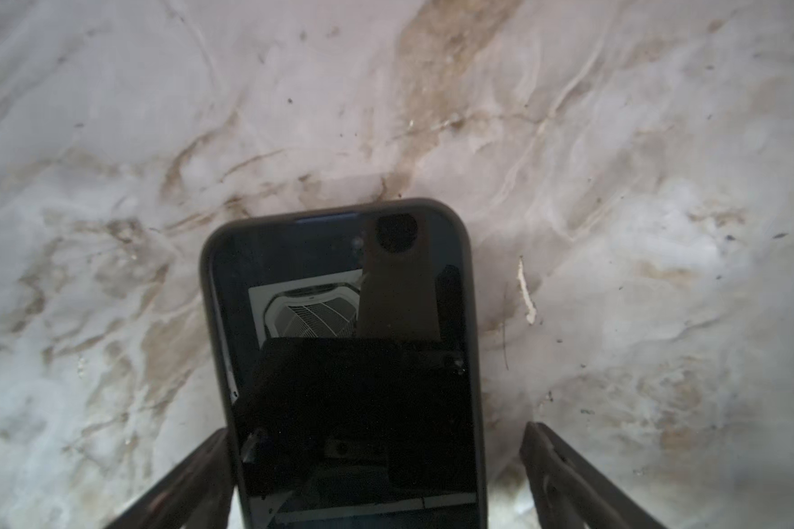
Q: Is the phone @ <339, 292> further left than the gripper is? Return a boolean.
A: true
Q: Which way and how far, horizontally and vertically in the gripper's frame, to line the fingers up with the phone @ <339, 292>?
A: left 1.1 centimetres; up 4.6 centimetres
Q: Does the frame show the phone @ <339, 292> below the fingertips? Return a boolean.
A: false
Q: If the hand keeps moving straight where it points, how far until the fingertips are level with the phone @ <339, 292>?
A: 1.1 centimetres
